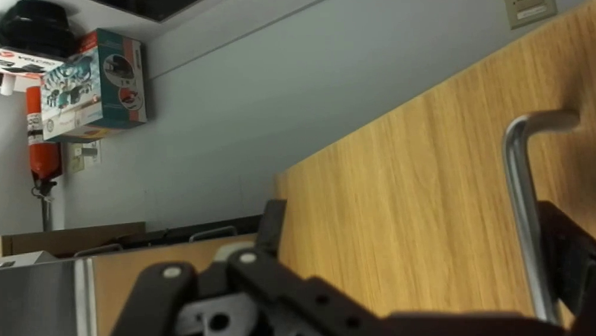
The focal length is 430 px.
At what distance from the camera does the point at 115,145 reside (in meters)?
1.39

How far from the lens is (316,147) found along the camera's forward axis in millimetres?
967

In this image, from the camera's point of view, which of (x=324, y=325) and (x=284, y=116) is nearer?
(x=324, y=325)

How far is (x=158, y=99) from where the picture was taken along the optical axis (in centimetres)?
127.9

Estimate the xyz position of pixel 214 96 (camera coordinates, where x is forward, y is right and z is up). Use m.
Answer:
(1.152, -0.219, 0.188)

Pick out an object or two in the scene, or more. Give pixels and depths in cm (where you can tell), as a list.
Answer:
- bent metal bar handle (519, 195): 14.9 cm
- range hood (13, 301): 40.9 cm
- wooden cabinet door (411, 184)

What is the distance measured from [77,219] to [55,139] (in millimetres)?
327

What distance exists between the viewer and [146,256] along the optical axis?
396mm

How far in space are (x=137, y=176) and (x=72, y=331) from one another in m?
1.03

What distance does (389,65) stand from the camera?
865 mm

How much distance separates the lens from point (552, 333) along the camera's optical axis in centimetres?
8.8

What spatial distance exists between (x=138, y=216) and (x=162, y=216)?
0.11 meters

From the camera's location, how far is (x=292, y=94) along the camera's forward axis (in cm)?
100.7

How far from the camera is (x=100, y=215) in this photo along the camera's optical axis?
1.44m

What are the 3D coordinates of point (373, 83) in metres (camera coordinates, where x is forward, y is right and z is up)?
(0.886, 0.155, 0.174)

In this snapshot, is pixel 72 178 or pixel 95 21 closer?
pixel 95 21

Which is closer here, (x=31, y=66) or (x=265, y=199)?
(x=265, y=199)

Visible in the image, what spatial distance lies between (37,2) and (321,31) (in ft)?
2.19
